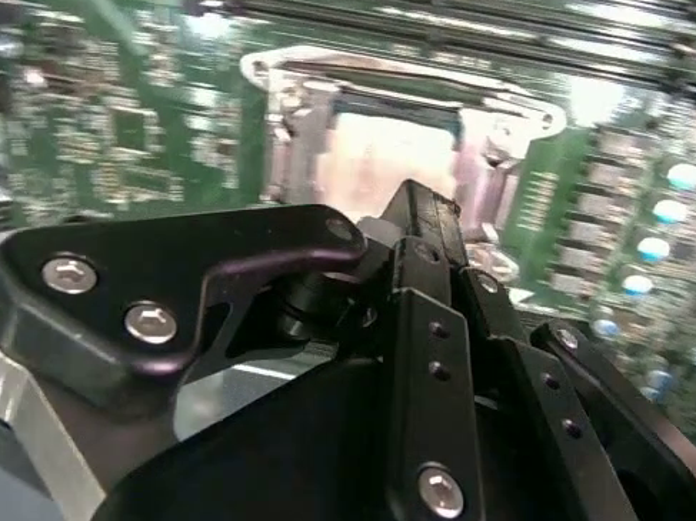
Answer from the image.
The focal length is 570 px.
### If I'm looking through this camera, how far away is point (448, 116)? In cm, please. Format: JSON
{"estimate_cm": 17.7}

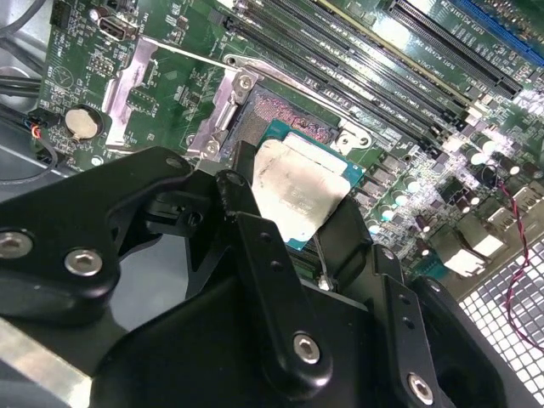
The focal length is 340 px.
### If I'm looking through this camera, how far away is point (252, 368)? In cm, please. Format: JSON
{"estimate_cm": 6.4}

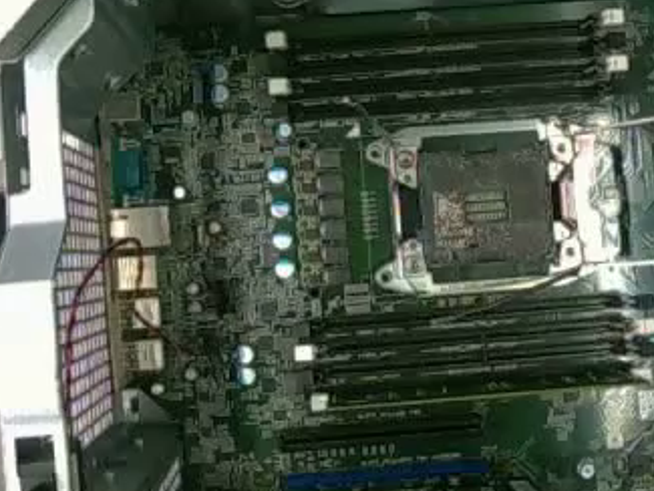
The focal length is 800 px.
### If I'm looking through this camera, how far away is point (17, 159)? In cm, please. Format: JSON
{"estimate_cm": 22.1}

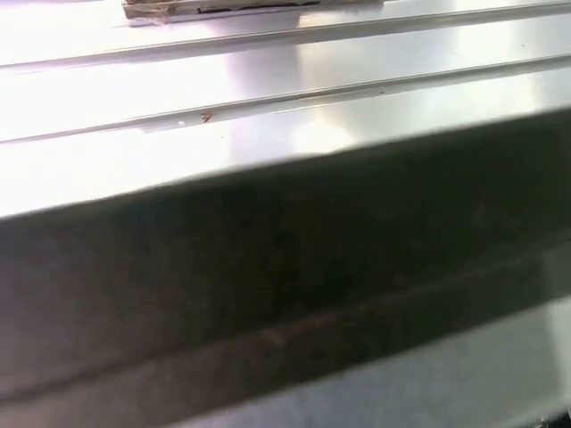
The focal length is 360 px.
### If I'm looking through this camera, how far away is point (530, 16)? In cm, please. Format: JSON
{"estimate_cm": 25.4}

